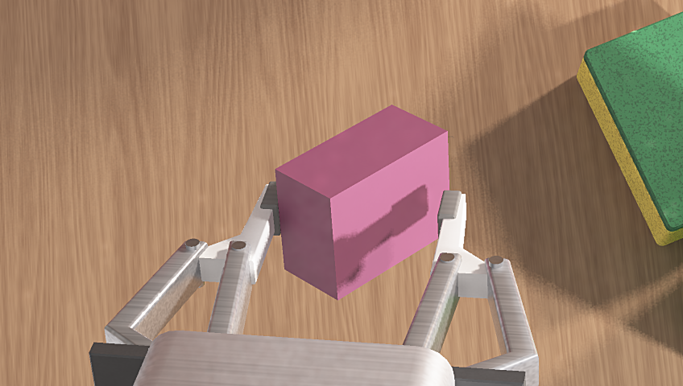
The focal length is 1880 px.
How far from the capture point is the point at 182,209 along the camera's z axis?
3.142 ft

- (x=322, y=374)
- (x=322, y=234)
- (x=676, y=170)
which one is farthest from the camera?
(x=676, y=170)

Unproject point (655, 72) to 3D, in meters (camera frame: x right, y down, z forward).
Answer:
(0.157, -0.060, 0.941)

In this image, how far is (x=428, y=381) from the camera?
1.651ft

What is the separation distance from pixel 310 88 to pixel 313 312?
119 millimetres

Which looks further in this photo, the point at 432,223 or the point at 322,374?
the point at 432,223

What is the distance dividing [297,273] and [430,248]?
1.113 ft

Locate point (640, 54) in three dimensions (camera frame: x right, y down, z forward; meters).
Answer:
(0.150, -0.070, 0.944)

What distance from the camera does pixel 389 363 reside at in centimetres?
50.8

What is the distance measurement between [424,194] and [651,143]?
338 mm

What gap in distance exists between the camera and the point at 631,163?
0.939 meters

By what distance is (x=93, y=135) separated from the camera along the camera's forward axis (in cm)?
96.8

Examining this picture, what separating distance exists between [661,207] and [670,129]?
0.040m

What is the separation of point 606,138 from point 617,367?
118 millimetres

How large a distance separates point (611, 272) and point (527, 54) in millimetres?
123

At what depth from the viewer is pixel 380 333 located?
0.940 meters

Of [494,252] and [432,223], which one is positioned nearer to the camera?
[432,223]

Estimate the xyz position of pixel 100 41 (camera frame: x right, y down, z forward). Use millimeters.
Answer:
(-126, -79, 982)

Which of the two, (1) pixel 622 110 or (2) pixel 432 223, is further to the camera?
(1) pixel 622 110

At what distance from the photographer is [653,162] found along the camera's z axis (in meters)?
0.928

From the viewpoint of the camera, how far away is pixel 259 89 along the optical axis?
97.5 centimetres

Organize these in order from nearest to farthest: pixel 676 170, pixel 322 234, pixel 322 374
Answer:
pixel 322 374 < pixel 322 234 < pixel 676 170

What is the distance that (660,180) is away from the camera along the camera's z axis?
926 millimetres
